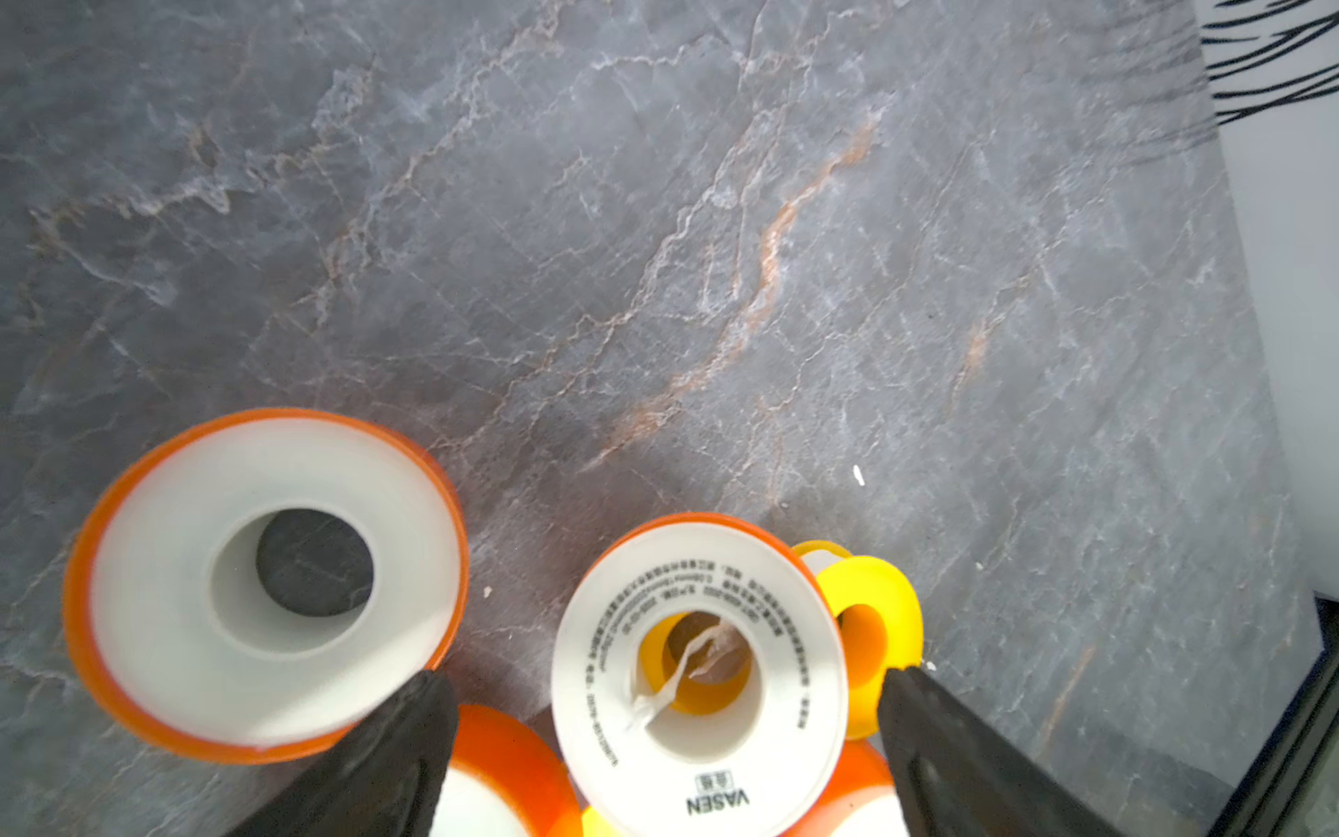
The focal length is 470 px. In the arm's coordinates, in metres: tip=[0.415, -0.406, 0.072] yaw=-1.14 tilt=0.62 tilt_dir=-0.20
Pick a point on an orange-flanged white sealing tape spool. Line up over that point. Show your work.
Orange-flanged white sealing tape spool: pixel (718, 768)
Where the gripper would land: (640, 655)
Gap right in the image ≈ 0.014 m
Gap up in the image ≈ -0.020 m
Image right, in the arm's axes = (cos(yaw), sin(yaw)) = (cos(-1.14), sin(-1.14)) = (0.418, -0.909)
Image up, in the arm's axes = (-sin(yaw), cos(yaw)) = (0.909, 0.418)
Move = gap right · image right + gap up · image up = 0.014 · (0.418, -0.909) + (-0.020) · (0.909, 0.418) = (-0.012, -0.021) m
Target = tip + move = (0.415, -0.406) + (-0.012, -0.021) = (0.403, -0.427) m
Length of the move = √((-0.012)² + (-0.021)²) = 0.024 m
Lined up before moving (within 0.02 m)? 0.024 ≥ 0.02, so no
